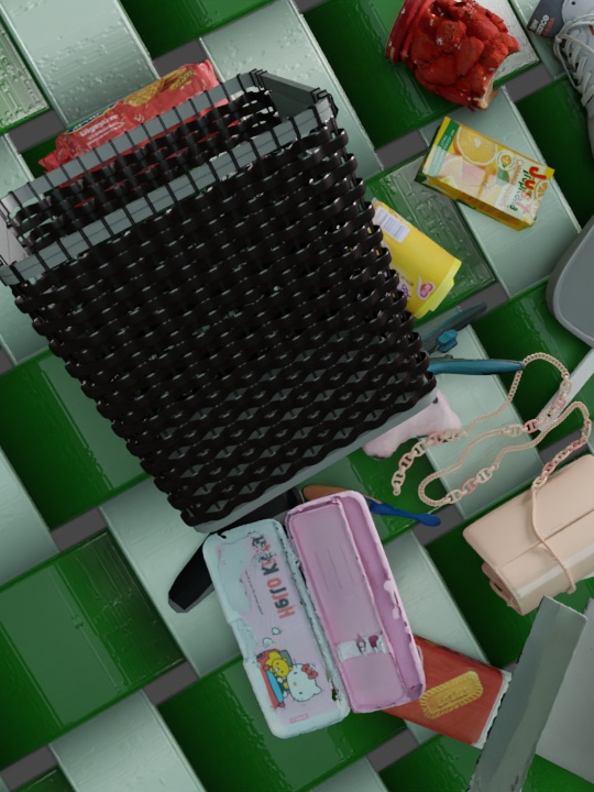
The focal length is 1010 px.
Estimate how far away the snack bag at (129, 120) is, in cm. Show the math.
Edges: (38, 162), (214, 70)
True size parallel to the image plane ~ 17.6 cm
Size in pixels = sqrt((214 - 38)**2 + (162 - 70)**2) = 199 px
Distance from the camera = focal length * true size / size in pixels = 1010 * 17.6 / 199 = 89.3 cm
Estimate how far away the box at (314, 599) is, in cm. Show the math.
Edges: (293, 507), (365, 713)
True size parallel to the image plane ~ 19.4 cm
Size in pixels = sqrt((365 - 293)**2 + (713 - 507)**2) = 218 px
Distance from the camera = focal length * true size / size in pixels = 1010 * 19.4 / 218 = 89.9 cm
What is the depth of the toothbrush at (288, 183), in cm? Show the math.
Edges: (239, 207), (327, 162)
True size parallel to the image plane ~ 9.3 cm
Size in pixels = sqrt((327 - 239)**2 + (207 - 162)**2) = 99 px
Distance from the camera = focal length * true size / size in pixels = 1010 * 9.3 / 99 = 94.9 cm
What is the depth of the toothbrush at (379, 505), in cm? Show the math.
Edges: (301, 490), (439, 518)
True size parallel to the image plane ~ 13.4 cm
Size in pixels = sqrt((439 - 301)**2 + (518 - 490)**2) = 141 px
Distance from the camera = focal length * true size / size in pixels = 1010 * 13.4 / 141 = 96.0 cm
